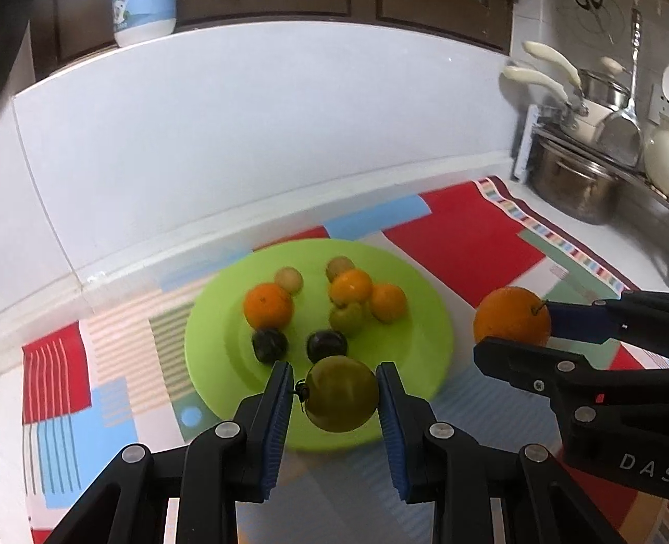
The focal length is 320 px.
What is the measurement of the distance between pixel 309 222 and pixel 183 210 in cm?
14.1

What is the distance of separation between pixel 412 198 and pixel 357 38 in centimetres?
22.6

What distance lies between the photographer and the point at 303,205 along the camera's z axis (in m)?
0.353

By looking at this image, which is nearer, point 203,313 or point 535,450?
point 535,450

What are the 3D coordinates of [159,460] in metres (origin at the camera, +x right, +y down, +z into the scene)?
(-0.048, 0.050, 0.066)

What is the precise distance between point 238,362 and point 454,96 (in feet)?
1.432

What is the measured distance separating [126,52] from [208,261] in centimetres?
22.2

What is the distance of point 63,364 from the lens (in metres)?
0.217

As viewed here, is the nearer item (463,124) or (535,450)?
(535,450)

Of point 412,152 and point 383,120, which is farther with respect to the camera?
point 412,152

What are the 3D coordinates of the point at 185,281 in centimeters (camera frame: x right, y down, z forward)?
(-14.9, 0.8, 29.7)

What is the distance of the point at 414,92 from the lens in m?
0.353

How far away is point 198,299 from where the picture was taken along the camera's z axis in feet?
0.885

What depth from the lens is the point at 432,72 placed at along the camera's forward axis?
34.6cm

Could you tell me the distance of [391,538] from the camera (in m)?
0.141

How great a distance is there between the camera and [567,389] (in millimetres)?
83

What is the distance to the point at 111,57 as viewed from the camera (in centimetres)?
16.6

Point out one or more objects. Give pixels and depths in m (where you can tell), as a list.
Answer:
- green fruit [342, 395]: 0.101 m
- lime green plate [406, 379]
